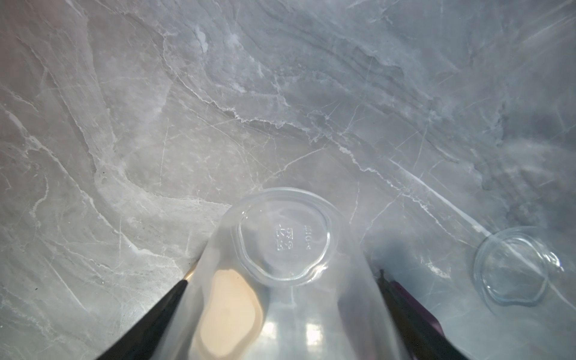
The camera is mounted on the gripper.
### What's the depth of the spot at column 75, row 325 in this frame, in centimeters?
Close to 20.2cm.

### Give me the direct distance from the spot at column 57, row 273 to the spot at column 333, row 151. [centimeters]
About 29.7cm apart.

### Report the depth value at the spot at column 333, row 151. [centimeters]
Around 19.2cm.

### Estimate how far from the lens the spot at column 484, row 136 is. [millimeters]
The depth is 188mm.

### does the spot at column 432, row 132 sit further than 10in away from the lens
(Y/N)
N

